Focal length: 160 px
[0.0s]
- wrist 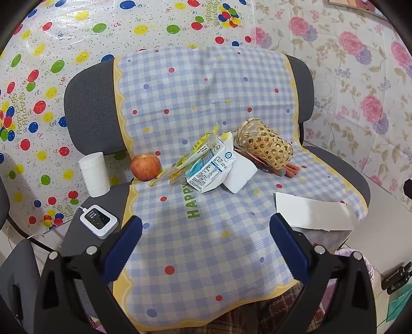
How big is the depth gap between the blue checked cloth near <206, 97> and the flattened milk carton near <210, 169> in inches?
3.1
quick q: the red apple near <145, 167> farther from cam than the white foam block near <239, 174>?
Yes
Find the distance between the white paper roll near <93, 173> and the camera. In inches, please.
13.1
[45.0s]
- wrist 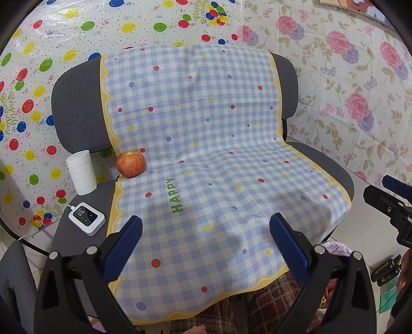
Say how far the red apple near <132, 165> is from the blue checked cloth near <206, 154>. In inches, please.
9.0
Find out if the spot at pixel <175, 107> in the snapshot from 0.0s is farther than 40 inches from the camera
No
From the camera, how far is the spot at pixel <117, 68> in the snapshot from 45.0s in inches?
12.1
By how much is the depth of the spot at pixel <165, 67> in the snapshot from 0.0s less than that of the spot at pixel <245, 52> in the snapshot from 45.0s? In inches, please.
2.9
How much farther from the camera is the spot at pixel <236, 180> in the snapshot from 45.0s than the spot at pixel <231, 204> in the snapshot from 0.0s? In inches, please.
2.5
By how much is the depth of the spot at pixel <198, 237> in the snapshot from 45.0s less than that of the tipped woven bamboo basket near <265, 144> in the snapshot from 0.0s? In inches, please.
3.9
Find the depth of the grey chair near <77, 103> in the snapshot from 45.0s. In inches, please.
11.5
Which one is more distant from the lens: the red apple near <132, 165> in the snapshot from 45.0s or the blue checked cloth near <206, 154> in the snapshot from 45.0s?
blue checked cloth
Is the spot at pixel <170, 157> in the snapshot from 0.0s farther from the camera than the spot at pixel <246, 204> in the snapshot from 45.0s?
Yes
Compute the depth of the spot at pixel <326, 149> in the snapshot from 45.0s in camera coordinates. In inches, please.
22.2
